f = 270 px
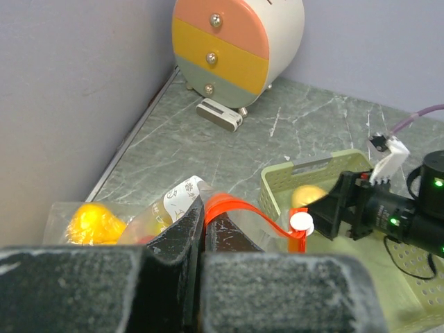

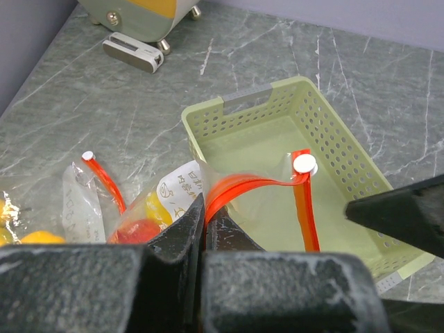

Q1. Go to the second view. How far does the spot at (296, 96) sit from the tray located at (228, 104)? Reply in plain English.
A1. Best guess: 12.5 cm.

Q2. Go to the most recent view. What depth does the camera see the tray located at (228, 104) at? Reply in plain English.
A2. The tray located at (228, 104) sits about 38.0 cm away.

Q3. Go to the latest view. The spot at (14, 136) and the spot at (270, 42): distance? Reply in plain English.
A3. 49.3 cm or so.

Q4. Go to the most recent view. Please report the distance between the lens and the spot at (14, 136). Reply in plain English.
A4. That's 40.2 cm.

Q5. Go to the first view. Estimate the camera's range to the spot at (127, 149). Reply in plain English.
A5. Around 55.6 cm.

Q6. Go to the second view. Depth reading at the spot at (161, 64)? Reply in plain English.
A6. Estimated at 49.5 cm.

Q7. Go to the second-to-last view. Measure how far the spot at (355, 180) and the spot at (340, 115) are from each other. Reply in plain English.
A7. I get 35.5 cm.

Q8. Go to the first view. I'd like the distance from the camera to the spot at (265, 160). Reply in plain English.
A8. I'd estimate 57.4 cm.

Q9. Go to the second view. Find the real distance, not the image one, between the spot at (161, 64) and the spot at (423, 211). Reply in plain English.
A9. Approximately 45.7 cm.

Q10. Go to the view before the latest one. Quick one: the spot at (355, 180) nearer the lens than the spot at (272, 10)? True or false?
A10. true

